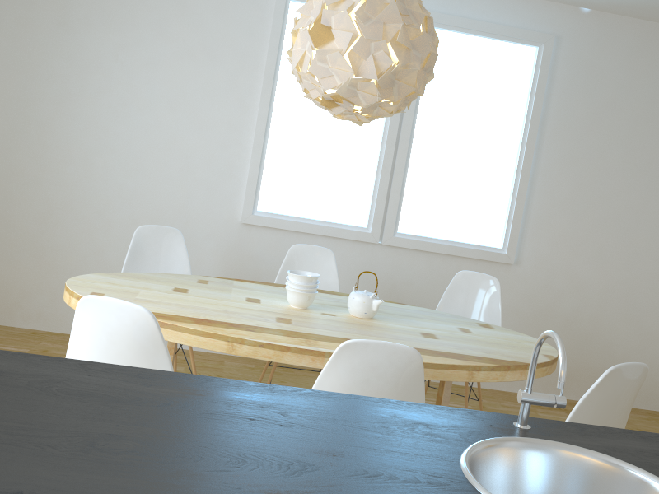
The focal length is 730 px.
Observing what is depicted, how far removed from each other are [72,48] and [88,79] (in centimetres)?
21

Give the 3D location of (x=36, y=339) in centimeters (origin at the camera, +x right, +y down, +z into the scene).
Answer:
(-183, 57, 462)

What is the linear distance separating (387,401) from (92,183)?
3665mm

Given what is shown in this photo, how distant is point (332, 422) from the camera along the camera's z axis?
1.35m

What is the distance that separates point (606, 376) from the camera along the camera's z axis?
2440mm

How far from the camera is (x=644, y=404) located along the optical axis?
5292 millimetres

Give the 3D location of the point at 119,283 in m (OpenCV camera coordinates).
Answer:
(-0.92, 0.16, 3.22)

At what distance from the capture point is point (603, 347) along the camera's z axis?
520 cm

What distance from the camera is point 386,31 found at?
110 inches

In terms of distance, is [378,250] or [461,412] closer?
[461,412]

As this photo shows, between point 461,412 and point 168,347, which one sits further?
point 168,347

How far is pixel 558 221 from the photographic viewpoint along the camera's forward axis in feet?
16.5

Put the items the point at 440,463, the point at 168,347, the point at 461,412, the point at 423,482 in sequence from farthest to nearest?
the point at 168,347, the point at 461,412, the point at 440,463, the point at 423,482

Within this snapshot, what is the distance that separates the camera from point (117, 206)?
187 inches

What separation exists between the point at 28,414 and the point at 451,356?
78.4 inches

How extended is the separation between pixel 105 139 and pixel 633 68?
360cm

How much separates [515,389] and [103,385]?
4.27 m

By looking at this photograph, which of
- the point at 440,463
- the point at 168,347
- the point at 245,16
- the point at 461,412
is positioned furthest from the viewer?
the point at 245,16

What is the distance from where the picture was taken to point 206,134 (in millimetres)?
4735

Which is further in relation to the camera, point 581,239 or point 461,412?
point 581,239

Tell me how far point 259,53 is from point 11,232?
6.46ft

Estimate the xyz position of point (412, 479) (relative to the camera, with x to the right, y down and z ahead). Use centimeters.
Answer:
(13, 36, 116)

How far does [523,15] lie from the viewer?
4.82 metres
